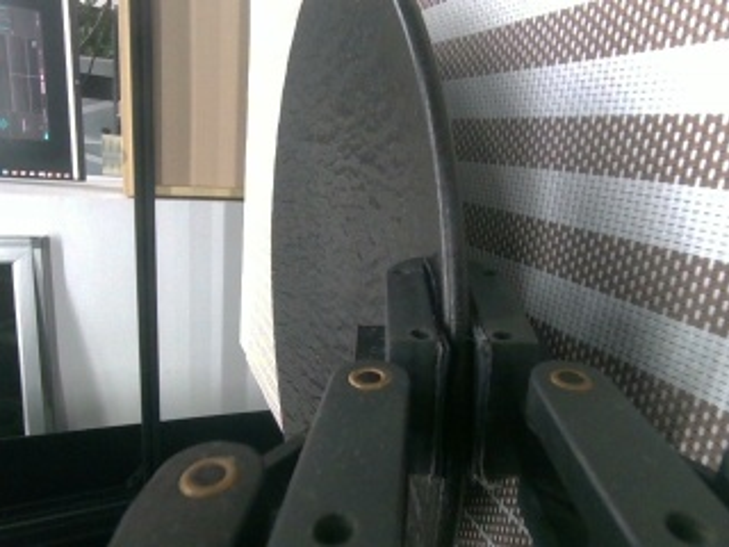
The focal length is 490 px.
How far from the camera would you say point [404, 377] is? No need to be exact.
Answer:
3 in.
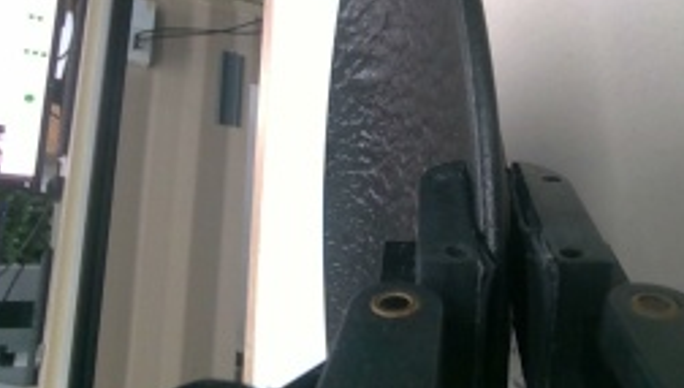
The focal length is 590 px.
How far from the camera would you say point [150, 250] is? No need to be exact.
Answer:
61 in.
